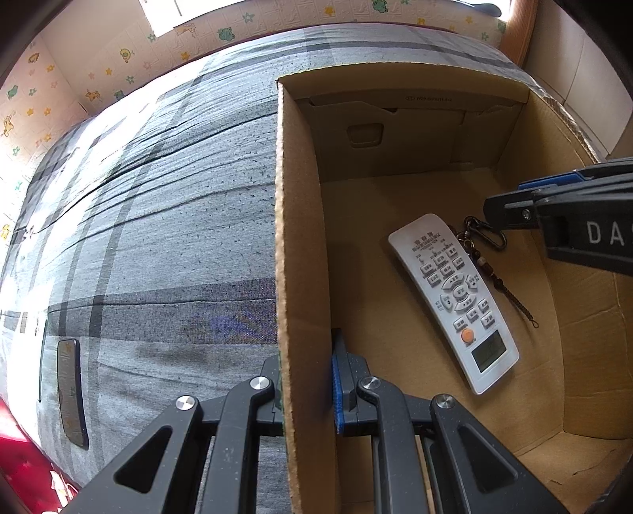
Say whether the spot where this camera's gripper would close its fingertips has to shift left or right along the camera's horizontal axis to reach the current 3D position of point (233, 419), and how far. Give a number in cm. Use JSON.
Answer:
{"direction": "left", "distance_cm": 2.3}

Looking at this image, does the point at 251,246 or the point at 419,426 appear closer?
the point at 419,426

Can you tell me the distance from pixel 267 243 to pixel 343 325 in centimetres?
9.5

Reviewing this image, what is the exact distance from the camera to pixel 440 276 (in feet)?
0.487

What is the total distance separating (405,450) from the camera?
0.159ft

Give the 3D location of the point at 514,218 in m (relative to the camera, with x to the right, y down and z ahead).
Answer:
(0.101, -0.027, 0.088)

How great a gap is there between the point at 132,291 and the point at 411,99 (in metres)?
0.319

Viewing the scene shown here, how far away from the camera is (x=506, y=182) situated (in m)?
0.182

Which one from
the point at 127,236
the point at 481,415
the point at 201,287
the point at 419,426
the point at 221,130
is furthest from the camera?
the point at 221,130

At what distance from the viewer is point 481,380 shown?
0.126m

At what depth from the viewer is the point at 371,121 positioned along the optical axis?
0.158 metres

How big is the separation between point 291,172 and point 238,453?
0.103 metres

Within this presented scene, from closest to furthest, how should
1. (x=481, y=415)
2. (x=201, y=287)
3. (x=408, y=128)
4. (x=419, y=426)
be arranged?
(x=419, y=426) < (x=481, y=415) < (x=408, y=128) < (x=201, y=287)

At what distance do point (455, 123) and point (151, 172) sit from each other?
1.327 ft

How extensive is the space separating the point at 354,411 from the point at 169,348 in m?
0.180

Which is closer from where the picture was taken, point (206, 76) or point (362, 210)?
point (362, 210)

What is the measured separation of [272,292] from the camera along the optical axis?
0.188 metres

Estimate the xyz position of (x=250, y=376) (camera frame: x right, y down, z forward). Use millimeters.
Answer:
(-46, 76, 164)

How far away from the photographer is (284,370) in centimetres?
6.5

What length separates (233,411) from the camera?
0.065 m

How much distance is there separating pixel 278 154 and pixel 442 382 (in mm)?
174

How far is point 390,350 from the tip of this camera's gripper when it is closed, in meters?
0.065

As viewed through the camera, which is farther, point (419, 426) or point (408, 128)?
point (408, 128)

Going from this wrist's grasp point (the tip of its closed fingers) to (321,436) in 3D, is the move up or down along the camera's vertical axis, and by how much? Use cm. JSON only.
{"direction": "down", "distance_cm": 2.5}

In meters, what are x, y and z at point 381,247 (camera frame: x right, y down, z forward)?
(0.055, -0.020, 0.187)

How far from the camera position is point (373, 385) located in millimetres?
78

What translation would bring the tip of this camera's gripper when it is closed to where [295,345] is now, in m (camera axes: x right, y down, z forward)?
(-0.005, -0.013, -0.060)
